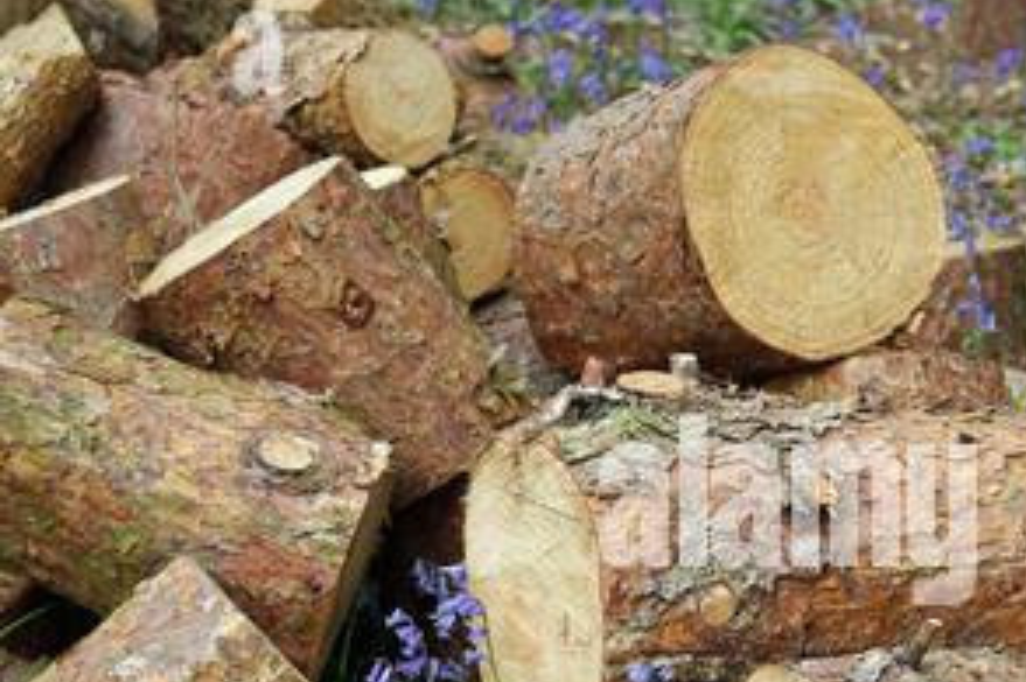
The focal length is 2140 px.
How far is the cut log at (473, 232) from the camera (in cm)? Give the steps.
Edge pixels: (451, 160), (505, 288)
Actual span: about 27.7 cm
Apparent span = sqrt((505 - 451)^2 + (288 - 160)^2) = 139 px
Distance from the camera = focal length * actual span / apparent span = 2140 * 27.7 / 139 = 426.5 cm
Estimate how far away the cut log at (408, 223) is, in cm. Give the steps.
Edge pixels: (373, 167), (460, 297)
Actual span: about 27.8 cm
Apparent span = sqrt((460 - 373)^2 + (297 - 167)^2) = 156 px
Distance from the camera = focal length * actual span / apparent span = 2140 * 27.8 / 156 = 381.4 cm
